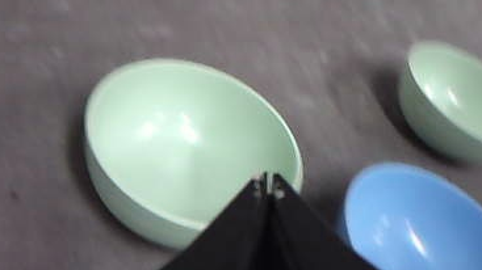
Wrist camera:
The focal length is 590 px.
Prompt: Is the mint-green bowl at (192, 148) less than 20 centimetres from the gripper's fingertips?
Response: nope

Prompt: Give the up/down error between the gripper's forward axis and the blue bowl at (436, 236), measured in the wrist camera view. In centimetres, please. Round it.
Response: down 19 centimetres

Prompt: In order to align with the blue bowl at (436, 236), should the arm translate left or right?
Response: right

Prompt: In the direction the gripper is pointing, how far off is the blue bowl at (436, 236)? In centimetres, please. Round it.
Response: approximately 26 centimetres

